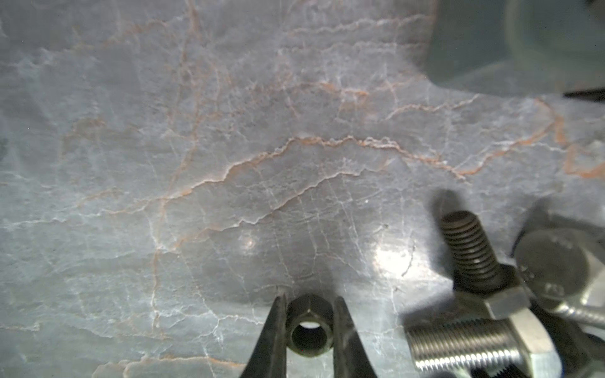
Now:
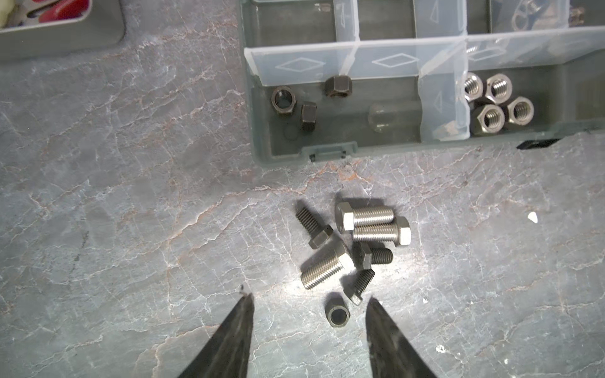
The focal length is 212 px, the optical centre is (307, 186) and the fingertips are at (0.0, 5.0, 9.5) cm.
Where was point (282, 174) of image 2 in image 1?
[438, 123]
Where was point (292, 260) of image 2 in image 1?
[394, 300]
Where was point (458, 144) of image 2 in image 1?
out of view
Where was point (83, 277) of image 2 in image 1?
[2, 224]
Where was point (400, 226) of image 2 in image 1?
out of view
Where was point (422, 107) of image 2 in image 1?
out of view
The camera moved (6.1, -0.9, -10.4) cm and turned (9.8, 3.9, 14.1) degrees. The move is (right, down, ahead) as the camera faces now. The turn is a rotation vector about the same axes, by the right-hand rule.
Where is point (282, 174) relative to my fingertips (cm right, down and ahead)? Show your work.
In image 1: (438, 123)
Lens distortion: small
Corrected for the turn = (438, 123) rotated by (-9.8, -3.9, -14.1) degrees = (400, 136)
Parallax in x = 400 - 282 = 118 px
Pixels from centre = 400 - 307 = 93 px
Depth = (focal length × move right - pixels from centre × move ahead) / parallax = (212 × 6.1 - 93 × (-10.4)) / 118 = (1293.2 - (-967.2)) / 118 = 2260.4 / 118 = 19.2 cm
Right of the camera = (x - centre x) × depth / focal length = (282 - 307) × 19.2 / 212 = -2.3 cm
Down from the camera = (y - centre y) × depth / focal length = (174 - 186) × 19.2 / 212 = -1.1 cm
From the fingertips = (right, down, depth) - fingertips = (-2.3, -1.1, 19.2) - (0.0, 5.0, 9.5) = (-2.3, -6.1, 9.7) cm
Between the fingers? no
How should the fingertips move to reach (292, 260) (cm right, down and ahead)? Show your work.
In image 1: (394, 300)
Lens distortion: small
Corrected for the turn = (394, 300) rotated by (-9.8, -3.9, -14.1) degrees = (417, 321)
Parallax in x = 417 - 292 = 125 px
Pixels from centre = 417 - 307 = 110 px
Depth = (focal length × move right - pixels from centre × move ahead) / parallax = (212 × 6.1 - 110 × (-10.4)) / 125 = (1293.2 - (-1144)) / 125 = 2437.2 / 125 = 19.5 cm
Right of the camera ≈ -1.4 cm
Down from the camera ≈ 6.3 cm
From the fingertips = (right, down, depth) - fingertips = (-1.4, 6.3, 19.5) - (0.0, 5.0, 9.5) = (-1.4, 1.3, 10.0) cm
Between the fingers? no
